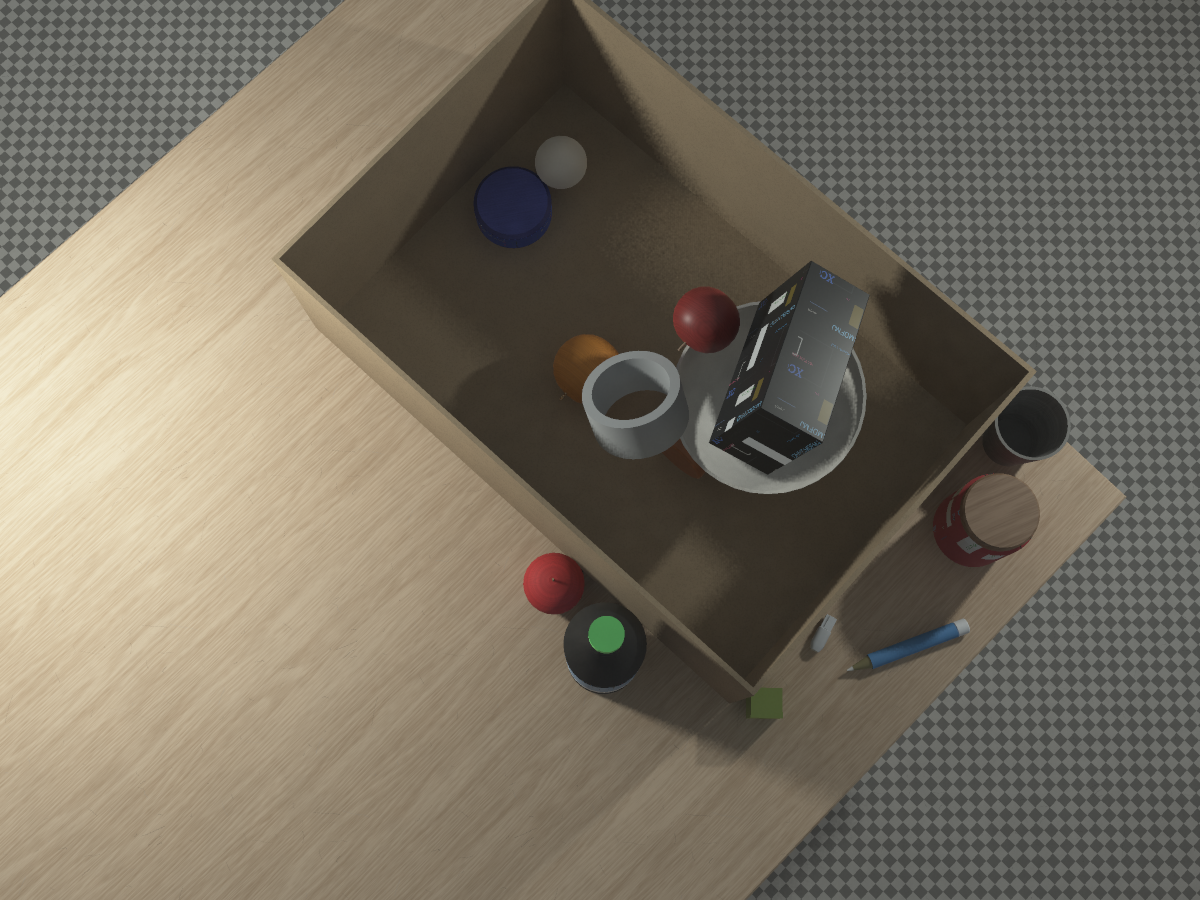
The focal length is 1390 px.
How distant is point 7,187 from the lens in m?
2.261

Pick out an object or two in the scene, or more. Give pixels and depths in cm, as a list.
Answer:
- plug (822, 634): 144.0 cm
- ball (561, 162): 148.3 cm

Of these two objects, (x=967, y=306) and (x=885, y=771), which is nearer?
(x=885, y=771)

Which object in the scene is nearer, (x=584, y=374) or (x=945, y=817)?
(x=584, y=374)

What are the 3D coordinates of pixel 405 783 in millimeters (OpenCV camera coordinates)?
(-199, 340, 1419)

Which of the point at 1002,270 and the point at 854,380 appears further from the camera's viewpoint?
the point at 1002,270

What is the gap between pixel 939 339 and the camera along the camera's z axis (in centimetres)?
137.7

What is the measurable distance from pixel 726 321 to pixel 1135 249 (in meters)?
1.226

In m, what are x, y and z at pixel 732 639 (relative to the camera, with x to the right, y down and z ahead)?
(0.138, 0.198, 1.449)

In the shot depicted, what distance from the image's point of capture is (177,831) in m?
1.407

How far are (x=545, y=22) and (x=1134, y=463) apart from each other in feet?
4.139

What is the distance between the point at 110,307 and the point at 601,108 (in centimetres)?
58.4

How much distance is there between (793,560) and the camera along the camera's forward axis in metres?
1.467

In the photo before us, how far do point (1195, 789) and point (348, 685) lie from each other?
1.338 m

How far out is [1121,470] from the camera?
7.137 ft

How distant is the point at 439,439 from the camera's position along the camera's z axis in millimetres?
1488

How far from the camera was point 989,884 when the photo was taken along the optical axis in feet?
6.704

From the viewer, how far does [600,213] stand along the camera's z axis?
1.547m
